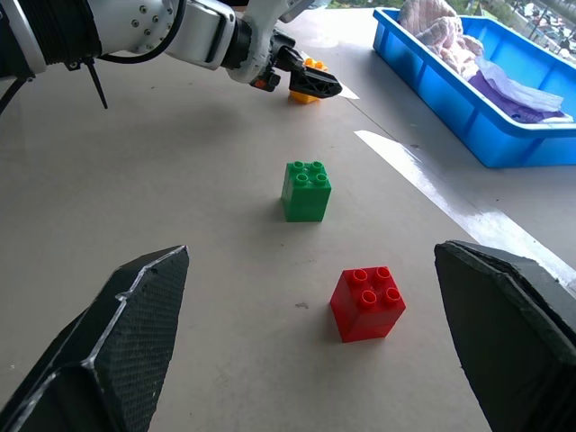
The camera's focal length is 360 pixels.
Of the point at (418,357) and the point at (467,288), which lies nearer to the camera? Answer in JSON. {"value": "point at (467,288)"}
What's the straight distance from the point at (110,164) over to the point at (404,15) in inches? Answer in JSON. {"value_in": 19.9}
Checking: how far is the point at (113,217) from my camera right now in inches? Answer in JSON. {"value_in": 10.5}
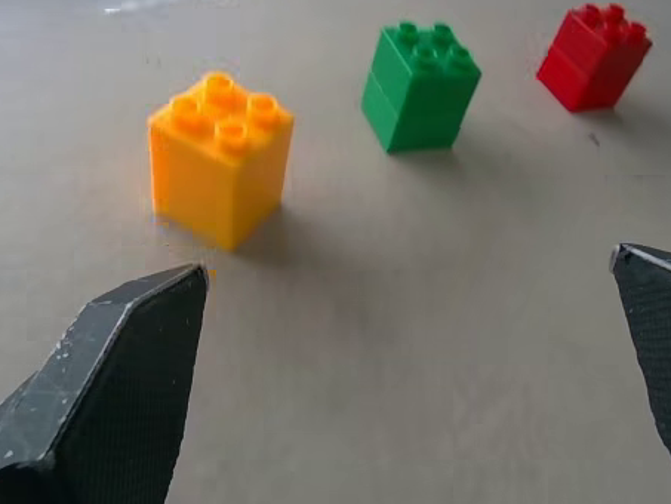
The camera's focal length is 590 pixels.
Of the point at (261,245) and the point at (633,49), which lies nearer to the camera? Answer in JSON. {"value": "point at (261,245)"}
What's the straight distance from the point at (159,171) over to the point at (261,245) in inches? Answer in JSON. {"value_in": 1.5}
Checking: how far is the point at (159,171) from my camera right now in inches? Answer in JSON. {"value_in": 6.9}
